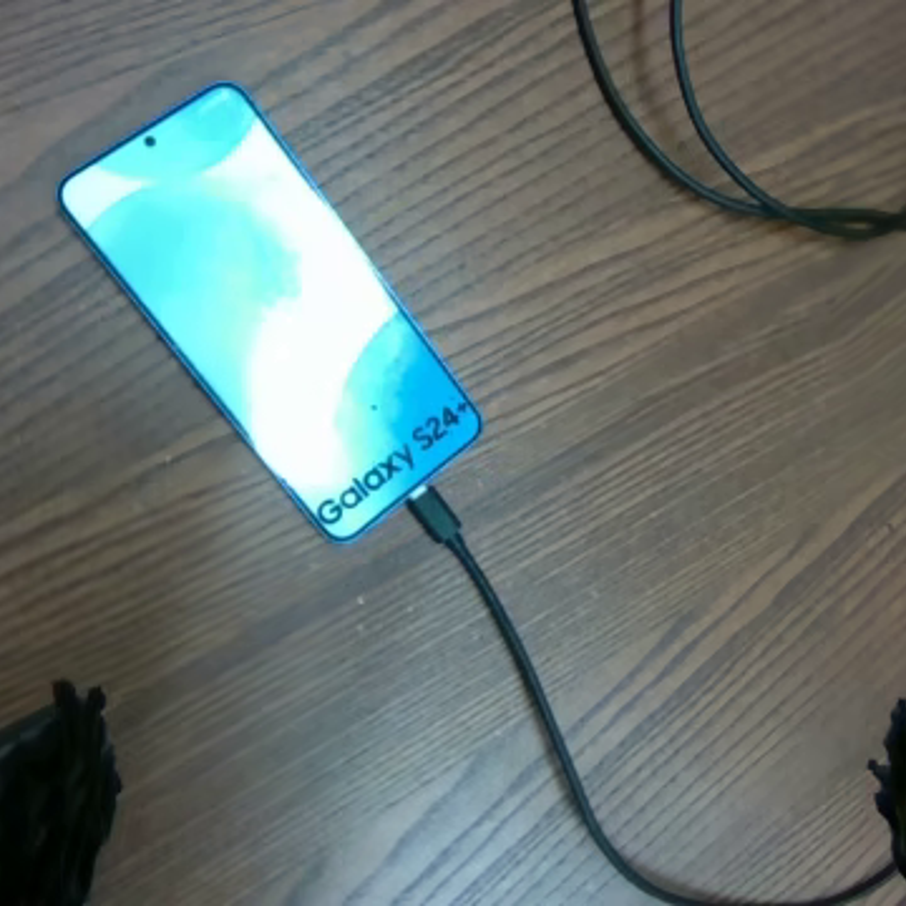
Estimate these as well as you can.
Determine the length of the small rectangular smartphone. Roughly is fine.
It's 16 centimetres long.

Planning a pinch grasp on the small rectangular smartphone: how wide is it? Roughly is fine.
Approximately 7 centimetres.

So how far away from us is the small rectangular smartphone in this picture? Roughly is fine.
Maybe 28 centimetres.

